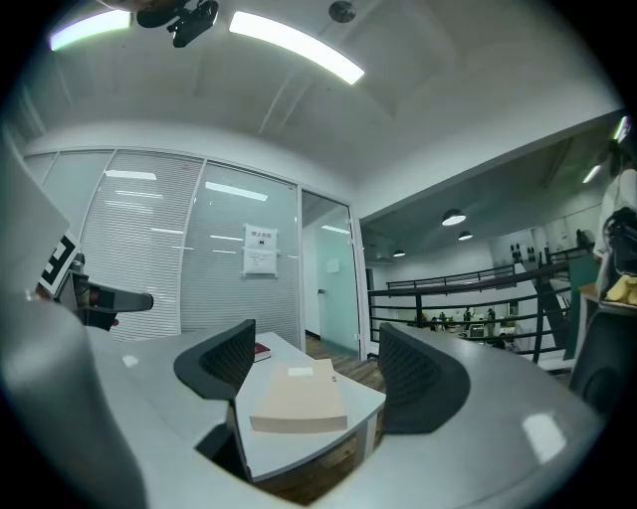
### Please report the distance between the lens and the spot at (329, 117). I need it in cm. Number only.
182

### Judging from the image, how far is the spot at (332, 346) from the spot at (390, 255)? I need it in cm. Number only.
416

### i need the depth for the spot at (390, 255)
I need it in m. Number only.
5.25

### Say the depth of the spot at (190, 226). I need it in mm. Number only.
1035

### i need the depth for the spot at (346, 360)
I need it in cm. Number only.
178

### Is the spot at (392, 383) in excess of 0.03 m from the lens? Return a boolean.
True

